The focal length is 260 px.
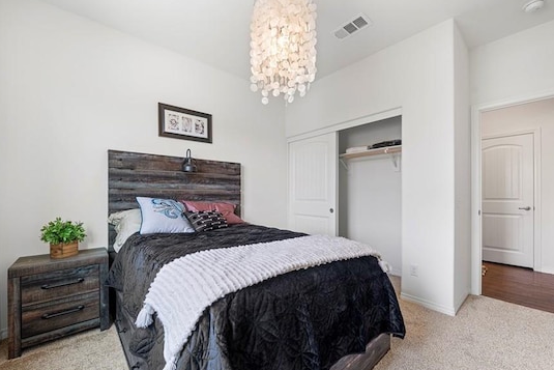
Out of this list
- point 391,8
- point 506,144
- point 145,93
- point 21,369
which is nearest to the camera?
point 21,369

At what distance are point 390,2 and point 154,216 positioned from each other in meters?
2.75

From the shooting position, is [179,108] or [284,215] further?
[284,215]

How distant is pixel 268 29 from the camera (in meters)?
1.79

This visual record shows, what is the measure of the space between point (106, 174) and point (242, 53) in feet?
6.51

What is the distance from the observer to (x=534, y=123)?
372 cm

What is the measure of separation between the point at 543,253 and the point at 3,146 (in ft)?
20.3

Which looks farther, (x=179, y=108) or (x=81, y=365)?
(x=179, y=108)

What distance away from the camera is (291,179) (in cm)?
409

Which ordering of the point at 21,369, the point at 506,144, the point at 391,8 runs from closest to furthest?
1. the point at 21,369
2. the point at 391,8
3. the point at 506,144

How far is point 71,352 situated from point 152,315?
1205mm

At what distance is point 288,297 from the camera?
1135 millimetres

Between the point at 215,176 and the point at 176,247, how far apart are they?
175 cm

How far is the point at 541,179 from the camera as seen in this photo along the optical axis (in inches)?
144

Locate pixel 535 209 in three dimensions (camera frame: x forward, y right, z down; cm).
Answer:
(369, 371, 37)

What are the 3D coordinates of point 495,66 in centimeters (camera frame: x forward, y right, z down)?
(275, 229, -123)

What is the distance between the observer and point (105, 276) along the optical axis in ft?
6.76

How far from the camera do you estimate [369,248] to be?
1.74 meters

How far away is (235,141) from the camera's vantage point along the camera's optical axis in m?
3.54

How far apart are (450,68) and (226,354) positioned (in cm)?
288

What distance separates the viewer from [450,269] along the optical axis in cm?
233

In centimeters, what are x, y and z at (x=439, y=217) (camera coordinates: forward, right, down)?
(245, 154, 31)
